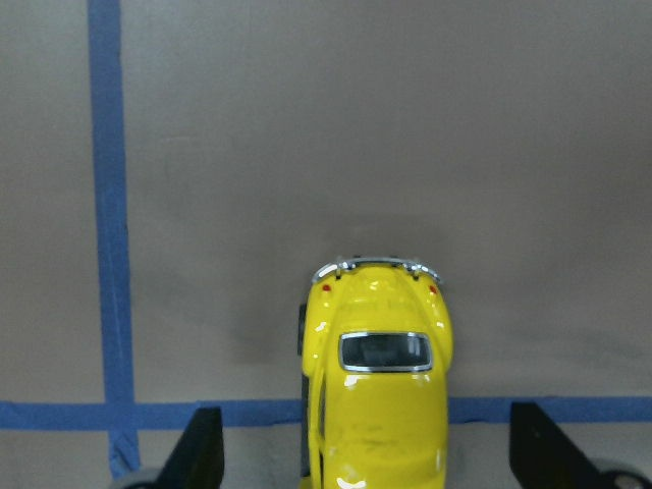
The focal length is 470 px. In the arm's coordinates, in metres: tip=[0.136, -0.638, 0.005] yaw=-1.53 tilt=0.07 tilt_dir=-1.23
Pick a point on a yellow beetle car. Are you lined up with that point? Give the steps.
Yellow beetle car: pixel (374, 323)
Going straight down, the gripper lands at: (362, 415)
Offset right in the picture ≈ 0.001 m
Offset up in the picture ≈ 0.036 m
Picture right, in the arm's axes = (cos(yaw), sin(yaw)) = (cos(-1.53), sin(-1.53)) = (0.041, -0.999)
Picture up, in the arm's axes = (-sin(yaw), cos(yaw)) = (0.999, 0.041)
Move = offset right × picture right + offset up × picture up = 0.001 × (0.041, -0.999) + 0.036 × (0.999, 0.041) = (0.036, 0.000) m
Goal = tip + move = (0.136, -0.638) + (0.036, 0.000) = (0.172, -0.638) m
Length of the move = √(0.036² + 0.000²) = 0.036 m
Lined up (within 0.02 m)? 0.036 ≥ 0.02, so no
